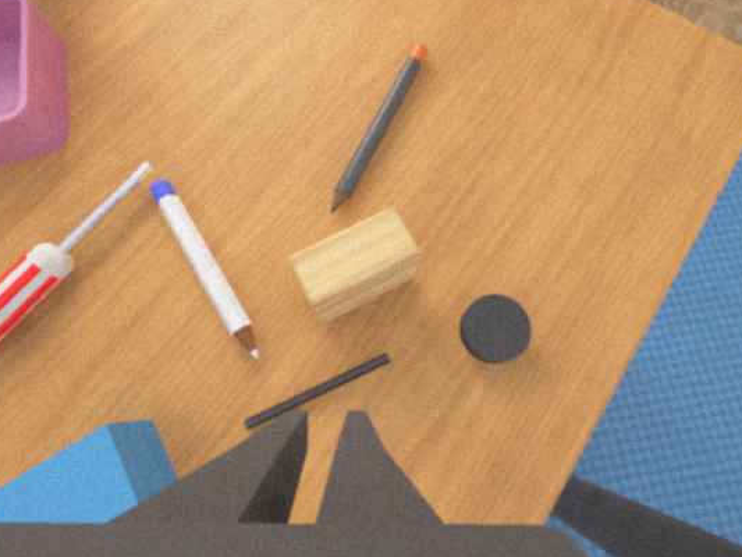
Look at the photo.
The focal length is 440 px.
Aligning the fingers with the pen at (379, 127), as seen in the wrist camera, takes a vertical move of 131 mm up.
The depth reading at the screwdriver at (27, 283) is 206 mm.
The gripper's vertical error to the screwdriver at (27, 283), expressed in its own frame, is 47 mm up.
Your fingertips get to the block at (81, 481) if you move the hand 93 mm left, 22 mm down and 6 mm forward.
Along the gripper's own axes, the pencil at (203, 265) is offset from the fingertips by 69 mm left, 55 mm up and 62 mm forward.
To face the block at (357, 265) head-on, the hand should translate 9 mm right and 57 mm up.
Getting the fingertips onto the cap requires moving 73 mm right, 26 mm up and 49 mm forward.
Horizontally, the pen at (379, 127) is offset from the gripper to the right.
